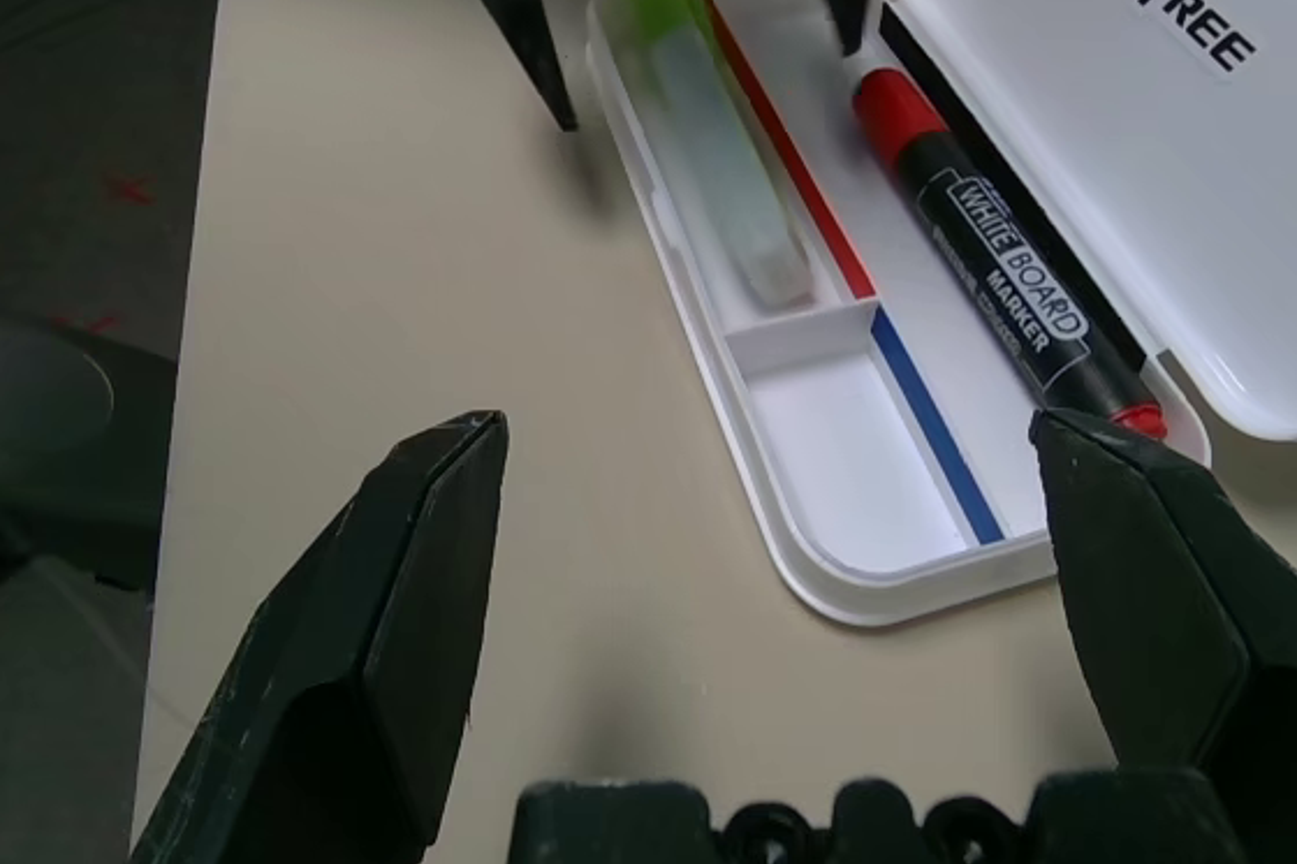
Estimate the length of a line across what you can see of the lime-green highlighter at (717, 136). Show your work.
Real span ~ 1.6 cm
Edges: (683, 150), (744, 126)
Span in pixels = sqrt((744 - 683)**2 + (150 - 126)**2) = 66 px
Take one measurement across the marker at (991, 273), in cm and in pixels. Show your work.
Real span ~ 1.7 cm
Edges: (968, 291), (1031, 243)
Span in pixels = sqrt((1031 - 968)**2 + (291 - 243)**2) = 79 px
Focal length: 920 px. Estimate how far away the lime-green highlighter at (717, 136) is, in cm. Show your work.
Distance = focal length * real span / span in pixels = 920 * 1.6 / 66 = 22.3 cm
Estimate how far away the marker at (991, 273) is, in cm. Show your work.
Distance = focal length * real span / span in pixels = 920 * 1.7 / 79 = 19.8 cm
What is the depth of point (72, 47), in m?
1.325
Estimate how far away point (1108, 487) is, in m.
0.100
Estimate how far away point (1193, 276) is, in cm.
18.5
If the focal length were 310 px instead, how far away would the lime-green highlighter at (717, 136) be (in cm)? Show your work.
Distance = focal length * real span / span in pixels = 310 * 1.6 / 66 = 7.5 cm
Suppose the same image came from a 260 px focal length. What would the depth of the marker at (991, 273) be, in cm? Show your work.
Distance = focal length * real span / span in pixels = 260 * 1.7 / 79 = 5.6 cm
